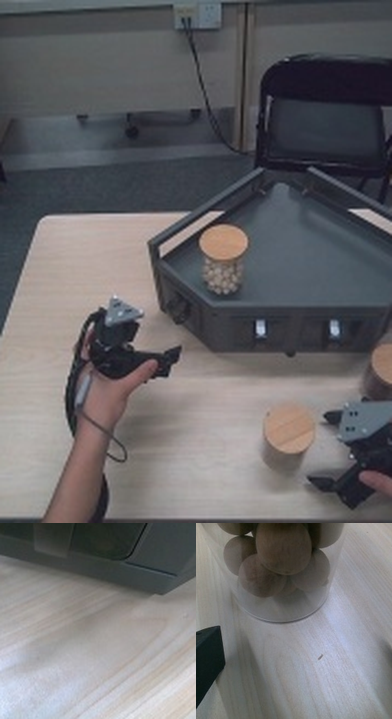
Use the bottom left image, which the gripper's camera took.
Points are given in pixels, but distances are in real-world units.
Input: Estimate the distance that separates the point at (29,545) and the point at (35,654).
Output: I get 2.3 inches.
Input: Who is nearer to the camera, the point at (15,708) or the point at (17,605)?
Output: Looks like the point at (15,708).
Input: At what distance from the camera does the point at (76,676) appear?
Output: Approximately 6.2 inches.
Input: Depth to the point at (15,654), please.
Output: Depth: 6.1 inches.
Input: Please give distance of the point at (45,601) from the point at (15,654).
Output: I'd say 1.4 inches.
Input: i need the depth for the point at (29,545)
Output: The depth is 6.4 inches.
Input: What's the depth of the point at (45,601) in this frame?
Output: That's 6.8 inches.
